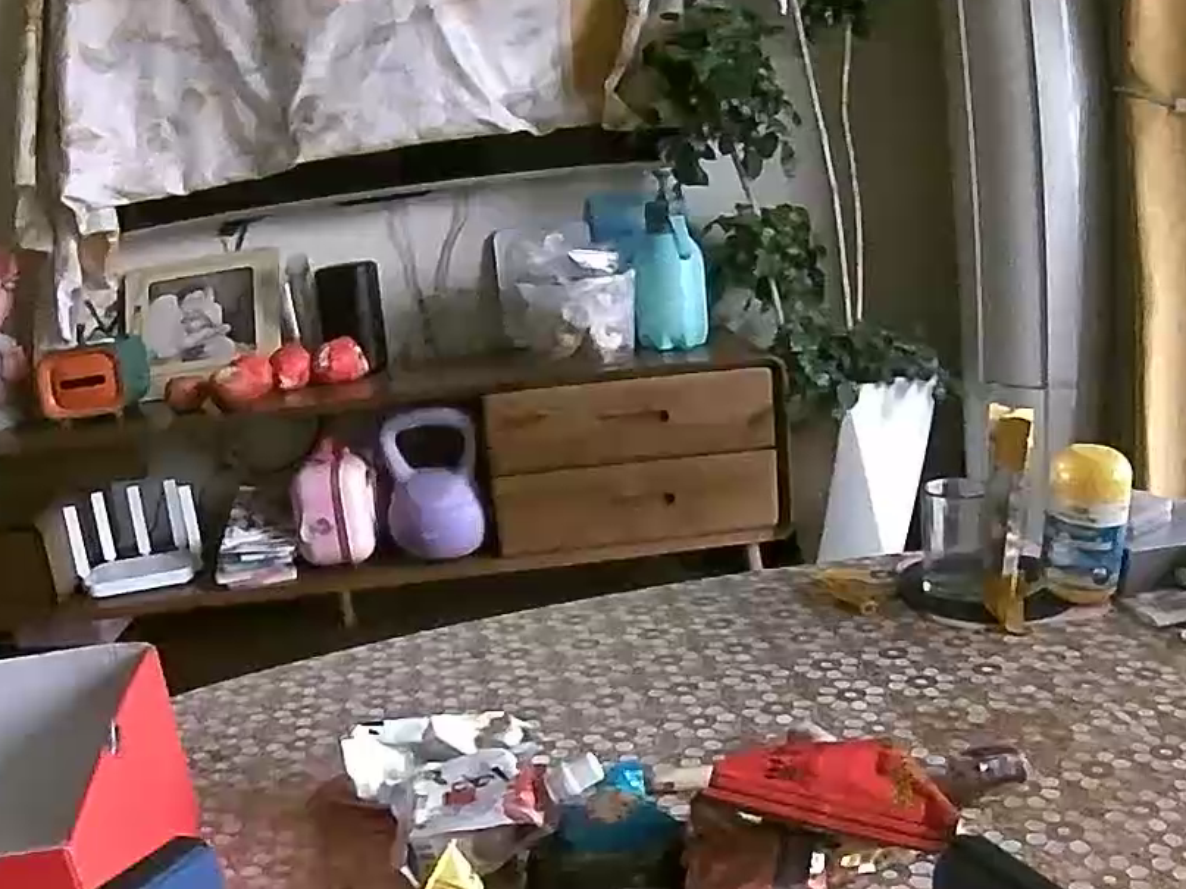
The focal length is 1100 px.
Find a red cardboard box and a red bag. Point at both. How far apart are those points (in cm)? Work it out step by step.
Red cardboard box: pixel (0, 782), depth ≈ 57.4 cm
Red bag: pixel (850, 788), depth ≈ 45.4 cm
Gap in the image plane ≈ 45.4 cm
Depth gap = 57.4 − 45.4 = 12.0 cm
Total distance = √(gap in the image plane² + depth gap²) = √(45.4² + 12.0²) = 47.0 cm
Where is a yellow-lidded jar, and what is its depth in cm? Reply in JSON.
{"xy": [1086, 523], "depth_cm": 72.5}
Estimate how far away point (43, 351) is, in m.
1.887
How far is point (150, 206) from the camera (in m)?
1.975
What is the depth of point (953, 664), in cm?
69.6
